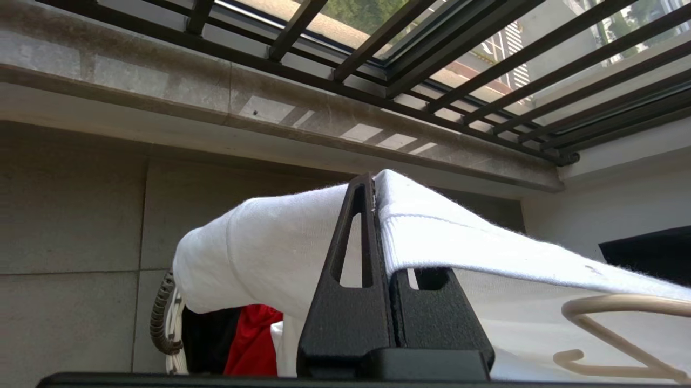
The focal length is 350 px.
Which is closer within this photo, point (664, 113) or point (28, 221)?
point (28, 221)

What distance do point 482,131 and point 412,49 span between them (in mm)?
349

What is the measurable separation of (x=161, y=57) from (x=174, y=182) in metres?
0.31

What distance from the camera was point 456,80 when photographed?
771 mm

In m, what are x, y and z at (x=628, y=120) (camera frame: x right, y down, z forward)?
(0.808, -0.222, 0.986)

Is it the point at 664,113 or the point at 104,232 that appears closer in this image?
the point at 104,232

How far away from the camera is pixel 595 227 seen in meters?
1.20

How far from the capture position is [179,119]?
593 mm

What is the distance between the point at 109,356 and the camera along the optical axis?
650 mm

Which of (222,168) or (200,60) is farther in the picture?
(222,168)

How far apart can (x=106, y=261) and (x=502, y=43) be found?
0.88 m

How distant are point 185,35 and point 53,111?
0.26 metres

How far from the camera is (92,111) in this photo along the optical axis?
1.836ft

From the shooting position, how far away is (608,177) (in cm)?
116.5

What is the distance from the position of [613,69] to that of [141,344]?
1.12 meters

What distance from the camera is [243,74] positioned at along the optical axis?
609mm

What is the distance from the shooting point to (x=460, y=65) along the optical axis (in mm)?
737

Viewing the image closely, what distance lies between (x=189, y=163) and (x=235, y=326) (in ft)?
1.48

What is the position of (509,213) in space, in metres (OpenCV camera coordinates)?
(0.685, 0.061, 1.452)

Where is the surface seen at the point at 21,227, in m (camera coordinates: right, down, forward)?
(-0.579, 0.052, 0.621)

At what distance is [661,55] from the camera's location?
2.163 feet
